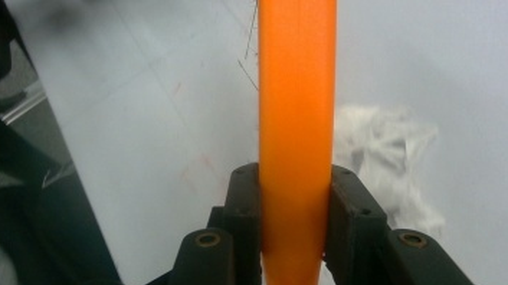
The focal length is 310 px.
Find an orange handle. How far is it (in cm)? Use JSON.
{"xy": [297, 108], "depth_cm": 8.4}
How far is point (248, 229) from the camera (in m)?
0.08
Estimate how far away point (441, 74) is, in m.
0.24
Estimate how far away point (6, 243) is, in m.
0.34
